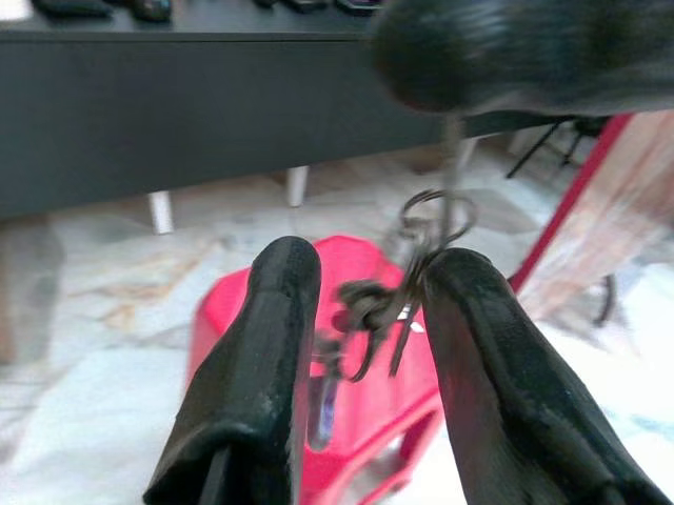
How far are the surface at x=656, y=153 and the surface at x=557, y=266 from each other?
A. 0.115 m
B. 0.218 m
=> B. 0.218 m
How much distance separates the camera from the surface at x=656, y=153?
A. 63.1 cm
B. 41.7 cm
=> A. 63.1 cm
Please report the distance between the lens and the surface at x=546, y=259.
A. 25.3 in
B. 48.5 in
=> A. 25.3 in
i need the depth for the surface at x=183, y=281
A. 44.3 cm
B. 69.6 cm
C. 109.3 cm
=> C. 109.3 cm
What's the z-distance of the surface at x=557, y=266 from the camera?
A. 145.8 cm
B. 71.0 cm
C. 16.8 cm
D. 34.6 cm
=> B. 71.0 cm
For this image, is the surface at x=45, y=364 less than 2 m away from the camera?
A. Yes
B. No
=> A. Yes
